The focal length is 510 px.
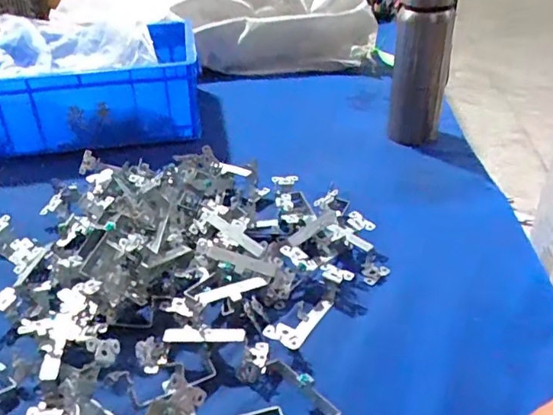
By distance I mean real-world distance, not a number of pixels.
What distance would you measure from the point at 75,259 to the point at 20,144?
1.004ft

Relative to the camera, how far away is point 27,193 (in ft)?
2.131

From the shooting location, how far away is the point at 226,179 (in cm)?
64.2

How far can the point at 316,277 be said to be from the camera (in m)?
0.512

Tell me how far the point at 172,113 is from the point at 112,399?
459mm

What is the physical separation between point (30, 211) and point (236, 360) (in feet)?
1.112

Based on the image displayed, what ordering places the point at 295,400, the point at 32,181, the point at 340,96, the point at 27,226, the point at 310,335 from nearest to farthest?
the point at 295,400, the point at 310,335, the point at 27,226, the point at 32,181, the point at 340,96

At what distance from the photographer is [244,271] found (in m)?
0.499

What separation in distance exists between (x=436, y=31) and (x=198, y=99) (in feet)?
1.131

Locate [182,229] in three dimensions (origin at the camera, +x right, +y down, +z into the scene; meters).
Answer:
(-0.103, 0.024, 0.561)

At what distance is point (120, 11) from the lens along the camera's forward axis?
1.027 meters

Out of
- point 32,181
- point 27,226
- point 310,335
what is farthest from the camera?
point 32,181

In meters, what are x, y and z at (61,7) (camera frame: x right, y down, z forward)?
(-0.402, -0.374, 0.937)

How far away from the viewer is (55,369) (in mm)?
409

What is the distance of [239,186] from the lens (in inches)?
25.35

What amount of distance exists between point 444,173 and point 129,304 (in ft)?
1.474

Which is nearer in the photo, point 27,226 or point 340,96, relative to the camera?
point 27,226

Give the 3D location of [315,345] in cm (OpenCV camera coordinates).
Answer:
(3.5, 12.6, 47.2)

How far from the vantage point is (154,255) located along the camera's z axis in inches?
18.67

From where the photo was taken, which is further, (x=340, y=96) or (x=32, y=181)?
(x=340, y=96)

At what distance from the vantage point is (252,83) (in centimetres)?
103.6

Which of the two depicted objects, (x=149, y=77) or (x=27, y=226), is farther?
(x=149, y=77)

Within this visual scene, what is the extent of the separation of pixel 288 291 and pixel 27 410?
255 millimetres
